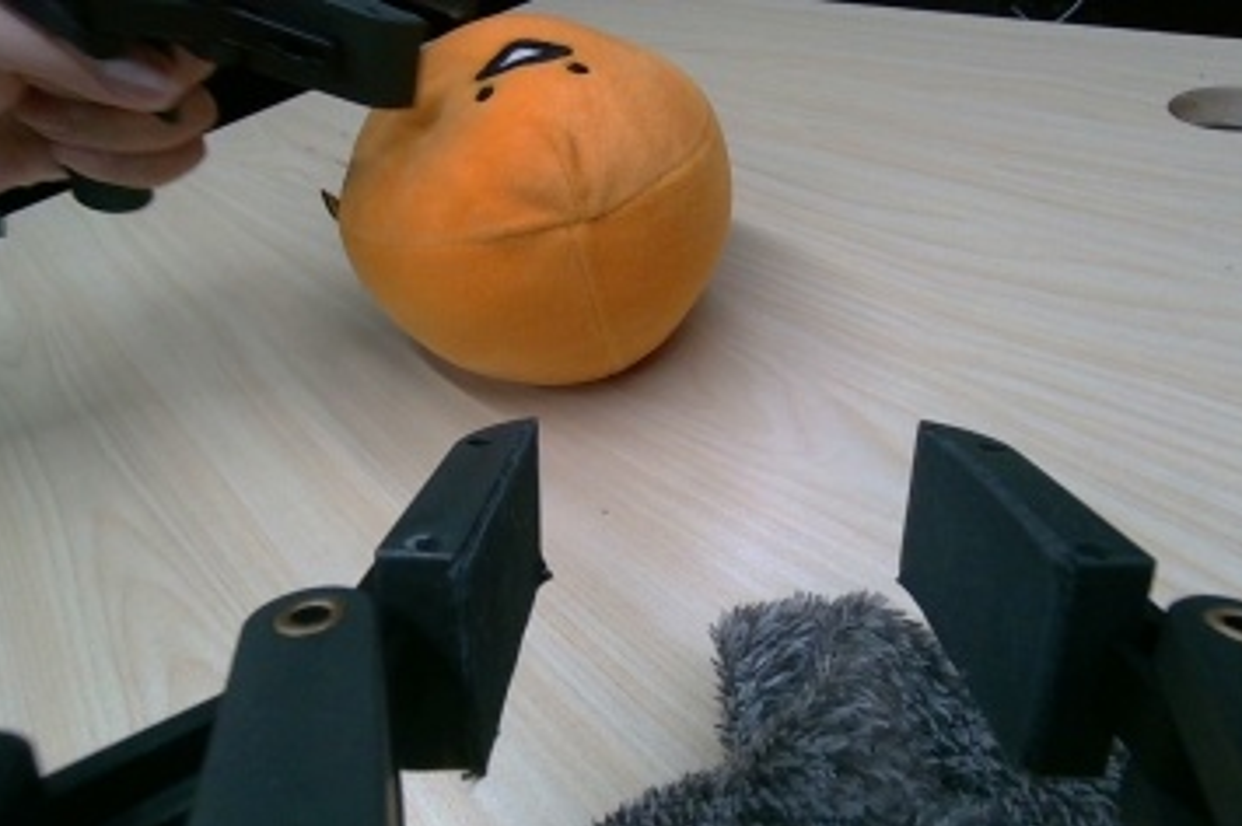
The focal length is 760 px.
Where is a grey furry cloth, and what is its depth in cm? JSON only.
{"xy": [858, 743], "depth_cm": 11.9}
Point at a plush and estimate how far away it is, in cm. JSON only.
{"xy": [533, 204], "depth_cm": 20.0}
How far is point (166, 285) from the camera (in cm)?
37.6
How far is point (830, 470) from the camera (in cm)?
21.9
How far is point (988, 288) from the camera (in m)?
0.270
